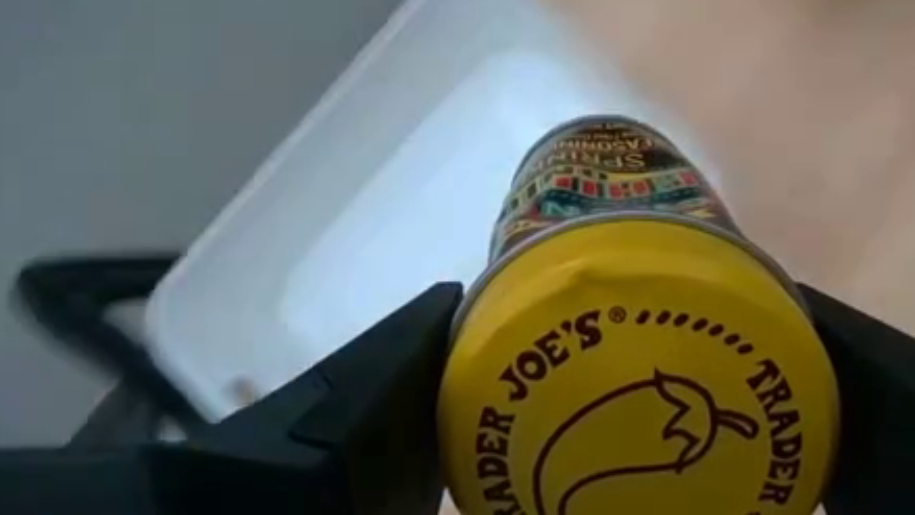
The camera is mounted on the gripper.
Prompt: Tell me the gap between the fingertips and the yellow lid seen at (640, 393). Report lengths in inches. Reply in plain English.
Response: Measured at the fingertips, my distance to the yellow lid seen at (640, 393) is 1.4 inches.

